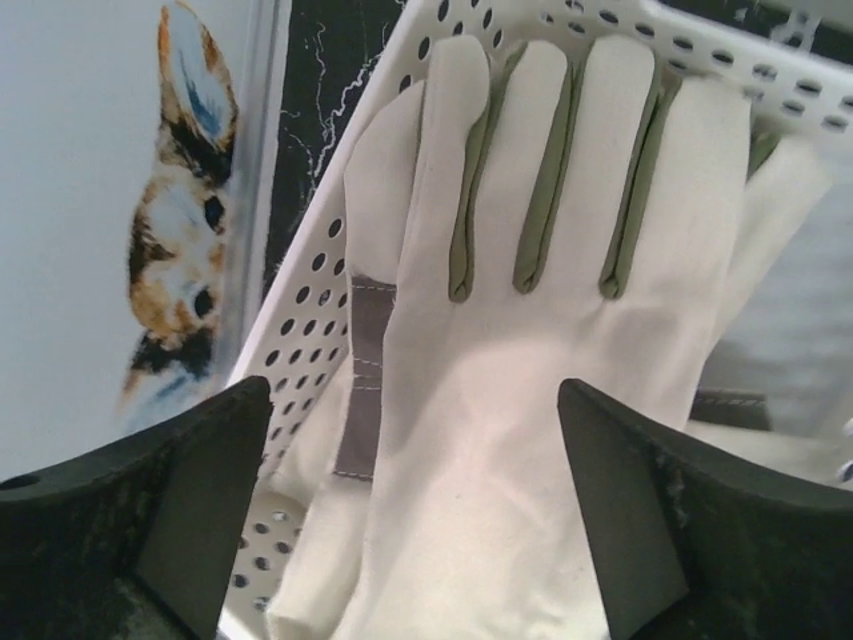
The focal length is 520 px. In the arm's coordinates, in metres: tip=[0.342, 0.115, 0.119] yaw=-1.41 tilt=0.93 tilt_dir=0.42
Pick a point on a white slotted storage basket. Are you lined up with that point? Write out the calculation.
White slotted storage basket: at (804, 92)
Going straight down, the gripper lands at: (461, 376)
Offset right in the picture ≈ 0.114 m
Offset up in the picture ≈ 0.094 m
Picture right, in the arm's axes = (cos(yaw), sin(yaw)) = (cos(-1.41), sin(-1.41)) = (0.160, -0.987)
Picture up, in the arm's axes = (-sin(yaw), cos(yaw)) = (0.987, 0.160)
Move = offset right × picture right + offset up × picture up = 0.114 × (0.160, -0.987) + 0.094 × (0.987, 0.160) = (0.111, -0.097) m
New position = tip + move = (0.342, 0.115) + (0.111, -0.097) = (0.453, 0.018) m
Length of the move = √(0.111² + (-0.097)²) = 0.147 m
Lined up (within 0.02 m)? 0.147 ≥ 0.02, so no
